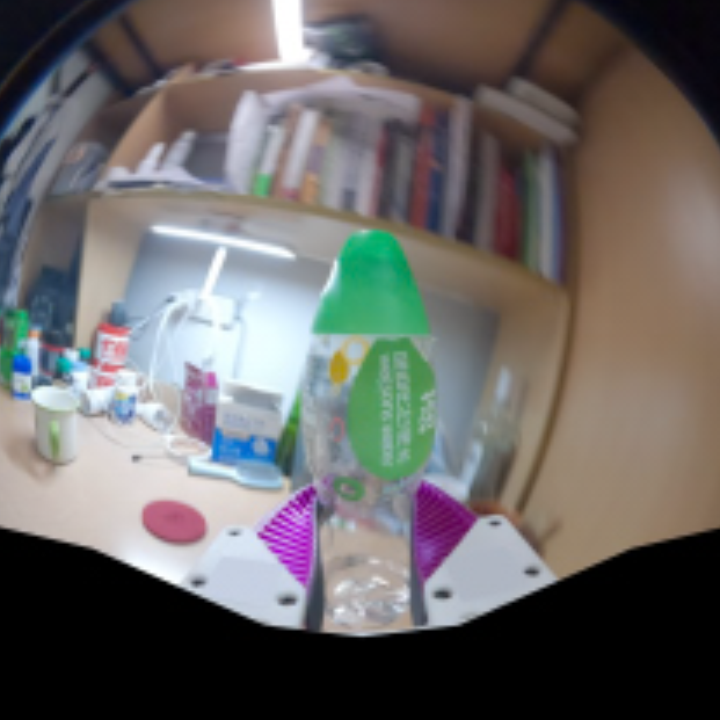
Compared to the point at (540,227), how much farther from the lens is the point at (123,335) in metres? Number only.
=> 0.130
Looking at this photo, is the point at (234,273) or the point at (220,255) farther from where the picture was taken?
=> point at (234,273)
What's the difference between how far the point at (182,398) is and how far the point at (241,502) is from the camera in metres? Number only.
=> 0.187
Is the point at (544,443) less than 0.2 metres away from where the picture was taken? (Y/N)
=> N
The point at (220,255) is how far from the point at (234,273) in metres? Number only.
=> 0.253
